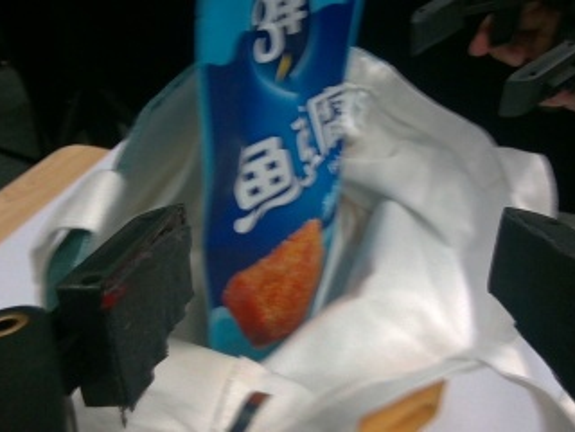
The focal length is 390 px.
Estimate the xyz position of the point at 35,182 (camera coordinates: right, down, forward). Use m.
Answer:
(-0.277, -0.037, 0.439)

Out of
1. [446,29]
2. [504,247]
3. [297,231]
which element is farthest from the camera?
[446,29]

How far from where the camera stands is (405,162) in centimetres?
31.4

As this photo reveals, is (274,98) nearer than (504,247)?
No

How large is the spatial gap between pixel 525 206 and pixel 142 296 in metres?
0.254

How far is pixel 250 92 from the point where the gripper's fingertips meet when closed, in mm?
78

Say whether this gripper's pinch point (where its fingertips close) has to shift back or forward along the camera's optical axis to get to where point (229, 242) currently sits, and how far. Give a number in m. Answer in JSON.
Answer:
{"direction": "forward", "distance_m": 0.059}

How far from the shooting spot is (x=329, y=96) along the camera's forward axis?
0.227 meters

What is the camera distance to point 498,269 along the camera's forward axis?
0.095 m

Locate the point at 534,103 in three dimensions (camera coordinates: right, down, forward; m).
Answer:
(0.128, -0.058, 0.195)

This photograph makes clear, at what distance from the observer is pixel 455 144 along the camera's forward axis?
305mm

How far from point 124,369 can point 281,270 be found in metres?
0.144

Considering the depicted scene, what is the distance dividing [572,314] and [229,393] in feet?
0.456

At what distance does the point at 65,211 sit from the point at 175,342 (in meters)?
0.085

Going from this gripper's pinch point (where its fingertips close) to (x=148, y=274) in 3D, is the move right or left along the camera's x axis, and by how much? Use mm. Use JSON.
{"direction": "left", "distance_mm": 42}

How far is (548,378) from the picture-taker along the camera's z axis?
0.862 feet

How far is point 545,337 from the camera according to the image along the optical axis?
0.080 meters

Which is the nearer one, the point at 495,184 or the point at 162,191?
the point at 162,191

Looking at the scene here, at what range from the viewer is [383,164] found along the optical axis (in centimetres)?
31.4

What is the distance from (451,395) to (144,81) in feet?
4.580

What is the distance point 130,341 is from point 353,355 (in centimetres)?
16.2

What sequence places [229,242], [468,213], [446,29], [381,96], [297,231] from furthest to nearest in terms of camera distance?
[381,96], [468,213], [446,29], [297,231], [229,242]

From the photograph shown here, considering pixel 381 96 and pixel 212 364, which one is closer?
pixel 212 364

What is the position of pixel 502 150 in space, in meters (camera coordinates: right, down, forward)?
(0.150, -0.046, 0.265)

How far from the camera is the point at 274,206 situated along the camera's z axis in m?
0.190

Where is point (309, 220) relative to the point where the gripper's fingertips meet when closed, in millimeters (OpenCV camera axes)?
(-2, -5, 106)

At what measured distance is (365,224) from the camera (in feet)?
1.135
